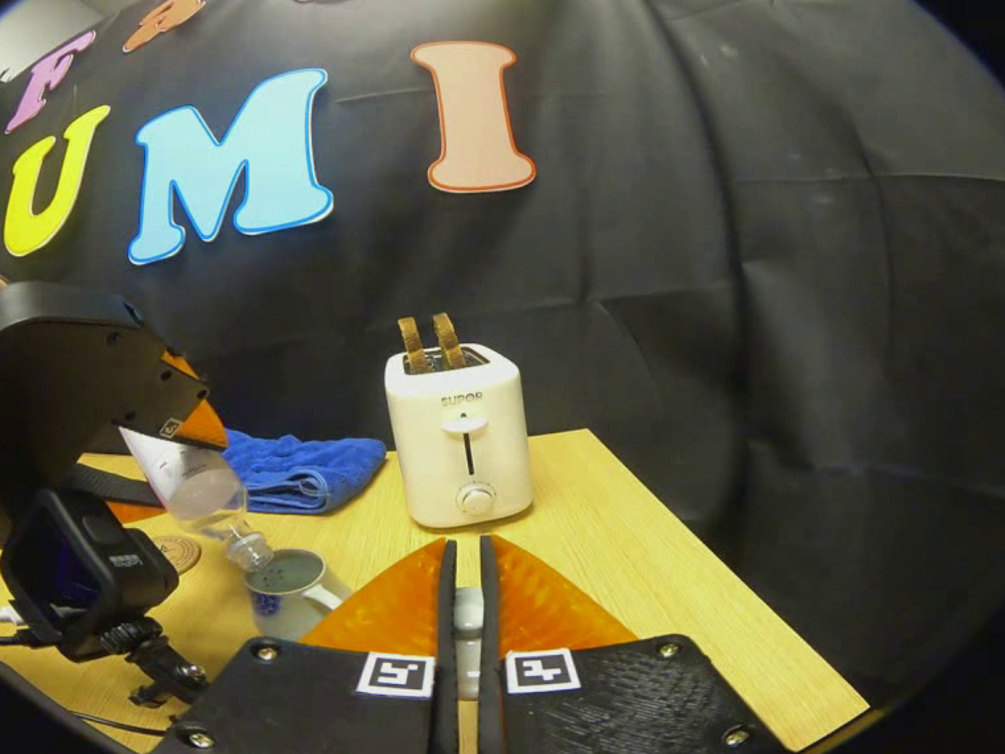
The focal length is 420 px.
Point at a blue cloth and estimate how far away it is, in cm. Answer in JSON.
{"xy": [305, 477], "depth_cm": 42.7}
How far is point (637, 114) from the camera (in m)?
0.504
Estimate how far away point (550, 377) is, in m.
0.608
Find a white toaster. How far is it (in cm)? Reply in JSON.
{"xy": [457, 408], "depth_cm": 34.6}
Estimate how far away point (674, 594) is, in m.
0.217
